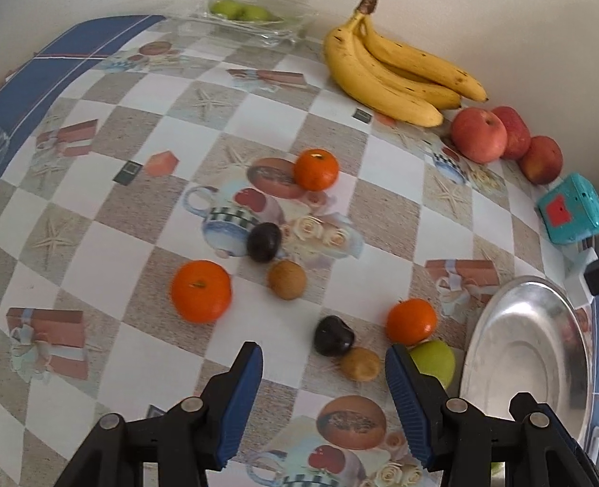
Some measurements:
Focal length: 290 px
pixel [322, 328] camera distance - 179 mm.
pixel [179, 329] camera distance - 177 mm.
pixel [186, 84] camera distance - 268 mm.
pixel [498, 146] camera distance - 271 mm.
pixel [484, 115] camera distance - 272 mm.
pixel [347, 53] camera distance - 279 mm.
